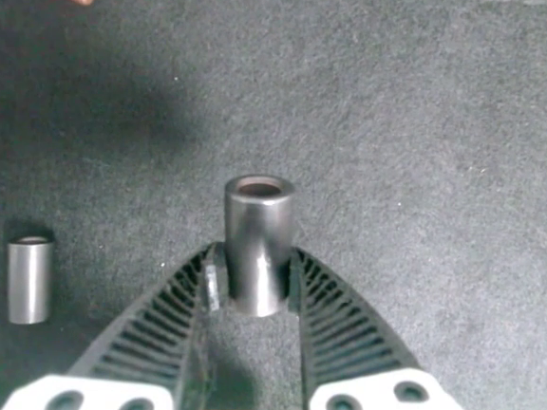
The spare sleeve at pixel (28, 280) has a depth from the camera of 18.4 centimeters.
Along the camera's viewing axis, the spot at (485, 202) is 19.3 centimeters out.
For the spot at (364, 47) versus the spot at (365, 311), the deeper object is the spot at (364, 47).
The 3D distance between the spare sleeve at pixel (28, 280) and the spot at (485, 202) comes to 20.2 centimeters.
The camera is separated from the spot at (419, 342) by 20.3 centimeters.
